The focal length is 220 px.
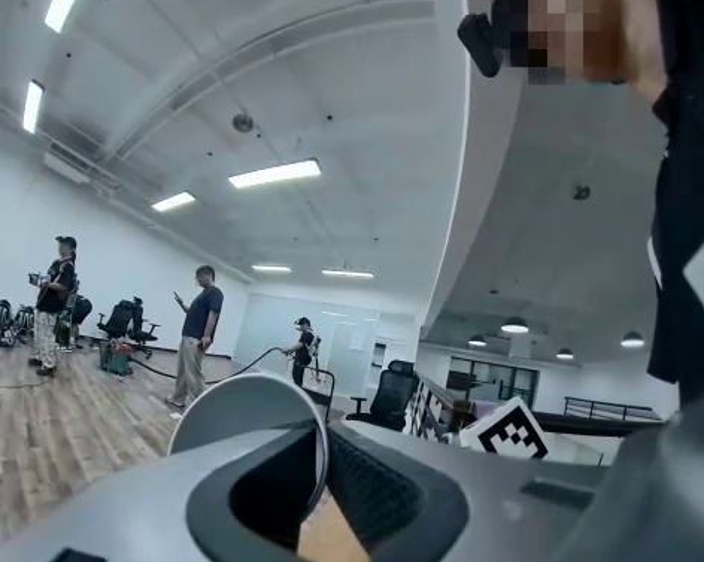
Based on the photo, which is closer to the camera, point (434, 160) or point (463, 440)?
point (463, 440)

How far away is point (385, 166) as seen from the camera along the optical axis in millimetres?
3166

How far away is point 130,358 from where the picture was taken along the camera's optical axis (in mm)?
2185

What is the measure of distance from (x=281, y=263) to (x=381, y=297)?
3211 mm

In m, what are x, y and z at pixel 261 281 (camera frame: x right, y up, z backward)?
(-2.865, 0.042, -6.829)

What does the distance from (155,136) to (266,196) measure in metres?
2.20

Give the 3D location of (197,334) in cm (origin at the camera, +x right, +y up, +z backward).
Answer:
(-167.8, -56.2, -205.4)

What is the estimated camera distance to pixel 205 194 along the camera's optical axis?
403.7 centimetres

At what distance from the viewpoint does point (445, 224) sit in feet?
13.37

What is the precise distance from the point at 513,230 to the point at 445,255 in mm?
2205

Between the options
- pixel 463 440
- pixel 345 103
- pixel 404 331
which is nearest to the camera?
pixel 463 440

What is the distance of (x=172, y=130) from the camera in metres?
2.47

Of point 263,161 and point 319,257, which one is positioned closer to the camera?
point 263,161

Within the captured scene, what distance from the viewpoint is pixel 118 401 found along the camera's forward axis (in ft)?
4.45

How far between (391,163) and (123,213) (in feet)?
17.16

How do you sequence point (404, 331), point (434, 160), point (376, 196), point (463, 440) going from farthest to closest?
1. point (404, 331)
2. point (376, 196)
3. point (434, 160)
4. point (463, 440)

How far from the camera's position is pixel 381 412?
2345 millimetres

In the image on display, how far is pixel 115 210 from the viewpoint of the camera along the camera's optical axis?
120.67 inches

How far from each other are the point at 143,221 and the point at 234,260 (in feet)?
9.02

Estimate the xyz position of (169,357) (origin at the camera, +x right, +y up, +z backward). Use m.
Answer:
(-4.134, -1.666, -3.912)

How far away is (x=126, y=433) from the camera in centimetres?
100.5

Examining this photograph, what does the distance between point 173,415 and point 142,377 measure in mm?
1279

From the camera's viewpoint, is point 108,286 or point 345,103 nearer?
point 345,103
